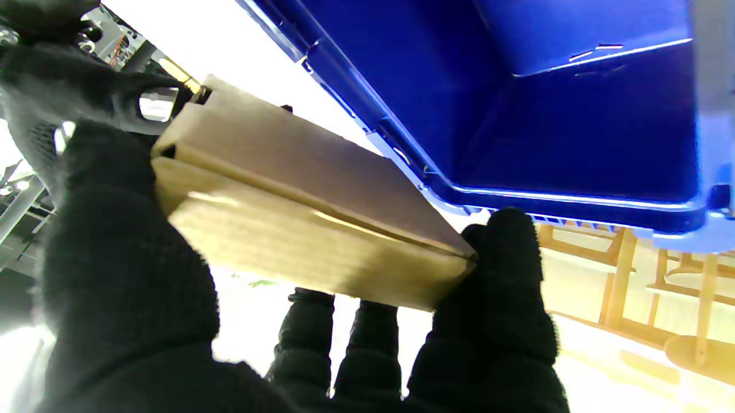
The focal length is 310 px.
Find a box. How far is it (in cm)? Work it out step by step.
Location: (300, 230)
Endpoints: (156, 143), (455, 285)
Apparent span = sqrt((455 - 156)^2 + (285 - 143)^2) = 331 px
Real span ≈ 9.9 cm
Distance = focal length * real span / apparent span = 310 * 9.9 / 331 = 9.3 cm
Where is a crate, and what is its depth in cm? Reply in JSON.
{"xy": [575, 115], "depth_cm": 24.1}
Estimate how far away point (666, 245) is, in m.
0.172
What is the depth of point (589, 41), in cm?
23.9
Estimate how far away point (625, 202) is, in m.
0.184
